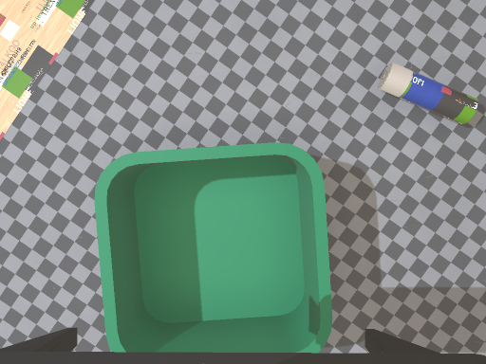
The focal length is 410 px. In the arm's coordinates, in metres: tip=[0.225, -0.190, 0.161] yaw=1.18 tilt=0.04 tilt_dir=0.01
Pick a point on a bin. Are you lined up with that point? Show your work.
Bin: pixel (214, 250)
Going straight down, the gripper lands at: (231, 245)
Offset right in the image: about -0.013 m
Offset up in the image: about -0.004 m
Image right, in the arm's axes = (cos(yaw), sin(yaw)) = (cos(1.18), sin(1.18)) = (0.381, 0.925)
Image up, in the arm's axes = (-sin(yaw), cos(yaw)) = (-0.925, 0.381)
Move = offset right * image right + offset up * image up = -0.013 * (0.381, 0.925) + (-0.004) * (-0.925, 0.381) = (-0.001, -0.014) m
Target = tip + move = (0.225, -0.190) + (-0.001, -0.014) = (0.224, -0.204) m
Distance to move = sqrt((-0.001)^2 + (-0.014)^2) = 0.014 m
Lined up (within 0.02 m)? 0.014 < 0.02, so yes
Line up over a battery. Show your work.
Battery: pixel (428, 93)
Going straight down, the gripper lands at: (231, 245)
Offset right in the image: about 0.145 m
Offset up in the image: about 0.116 m
Image right, in the arm's axes = (cos(yaw), sin(yaw)) = (cos(1.18), sin(1.18)) = (0.381, 0.925)
Image up, in the arm's axes = (-sin(yaw), cos(yaw)) = (-0.925, 0.381)
Move = offset right * image right + offset up * image up = 0.145 * (0.381, 0.925) + 0.116 * (-0.925, 0.381) = (-0.052, 0.178) m
Target = tip + move = (0.225, -0.190) + (-0.052, 0.178) = (0.173, -0.012) m
Distance to move = sqrt((-0.052)^2 + 0.178^2) = 0.185 m
Lined up to begin with (within 0.02 m)? 0.185 >= 0.02, so no
